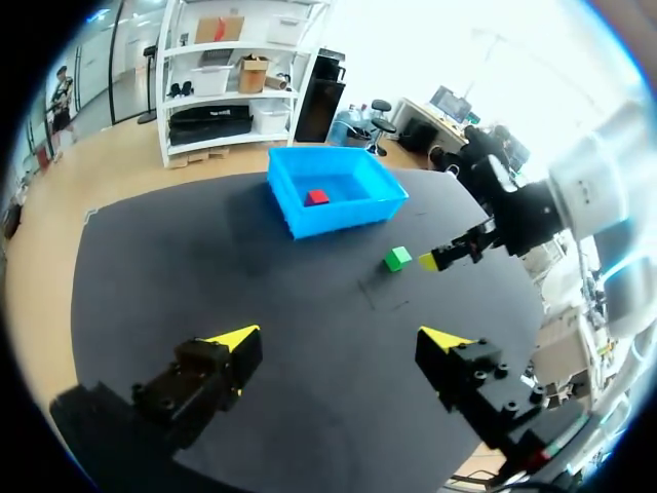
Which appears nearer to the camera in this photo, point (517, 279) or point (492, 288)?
point (492, 288)

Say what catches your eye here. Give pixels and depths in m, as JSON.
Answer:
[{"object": "red cube", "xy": [316, 198], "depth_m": 0.360}, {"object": "blue plastic box", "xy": [339, 216], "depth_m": 0.340}, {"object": "green cube", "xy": [397, 260], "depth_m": 0.347}]

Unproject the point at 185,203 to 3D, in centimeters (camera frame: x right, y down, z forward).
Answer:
(-27.2, -8.4, 30.8)

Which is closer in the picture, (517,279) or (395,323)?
(395,323)

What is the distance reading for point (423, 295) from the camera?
35.4cm

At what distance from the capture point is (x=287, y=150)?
1.175 ft

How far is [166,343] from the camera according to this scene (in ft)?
0.609

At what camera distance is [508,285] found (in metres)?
0.478

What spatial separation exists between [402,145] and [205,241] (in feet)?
9.891

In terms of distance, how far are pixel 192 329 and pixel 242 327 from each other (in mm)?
68

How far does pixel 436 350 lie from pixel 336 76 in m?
2.179

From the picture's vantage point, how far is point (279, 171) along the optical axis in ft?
1.044

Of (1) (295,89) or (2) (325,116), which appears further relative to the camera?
(2) (325,116)

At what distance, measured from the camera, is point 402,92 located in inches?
81.76

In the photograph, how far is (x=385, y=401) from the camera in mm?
232

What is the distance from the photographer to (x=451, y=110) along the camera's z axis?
202.0 centimetres

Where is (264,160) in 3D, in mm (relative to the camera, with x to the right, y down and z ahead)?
(-607, -744, 1594)

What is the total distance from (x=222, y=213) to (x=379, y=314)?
30.2 cm
